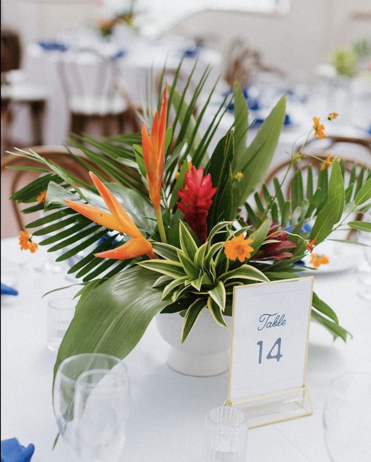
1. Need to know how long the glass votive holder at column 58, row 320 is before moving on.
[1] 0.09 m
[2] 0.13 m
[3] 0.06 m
[1] 0.09 m
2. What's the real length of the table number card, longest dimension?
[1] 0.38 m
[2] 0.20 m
[2] 0.20 m
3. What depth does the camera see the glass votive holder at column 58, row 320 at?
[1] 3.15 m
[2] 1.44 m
[2] 1.44 m
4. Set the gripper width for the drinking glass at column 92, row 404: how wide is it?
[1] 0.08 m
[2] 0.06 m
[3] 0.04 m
[1] 0.08 m
